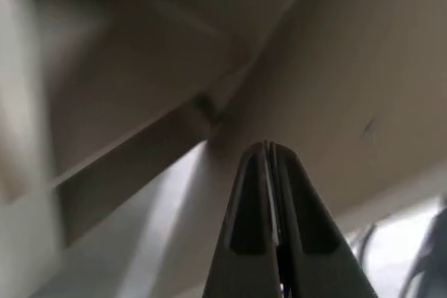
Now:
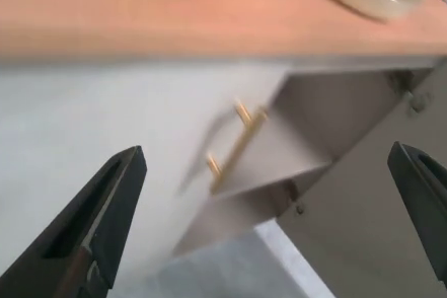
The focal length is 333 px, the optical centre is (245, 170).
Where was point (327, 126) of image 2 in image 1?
[228, 6]
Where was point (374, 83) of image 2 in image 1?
out of view
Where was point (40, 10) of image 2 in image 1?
out of view
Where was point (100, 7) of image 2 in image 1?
out of view
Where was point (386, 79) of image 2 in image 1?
out of view
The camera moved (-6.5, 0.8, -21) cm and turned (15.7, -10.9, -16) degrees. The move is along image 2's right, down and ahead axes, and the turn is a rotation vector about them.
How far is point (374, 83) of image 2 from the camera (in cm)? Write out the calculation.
Match in image 1: out of view, so can't triangulate
Depth ≈ 67.1 cm
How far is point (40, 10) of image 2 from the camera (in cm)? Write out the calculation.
Match in image 1: out of view, so can't triangulate
Depth ≈ 12.2 cm
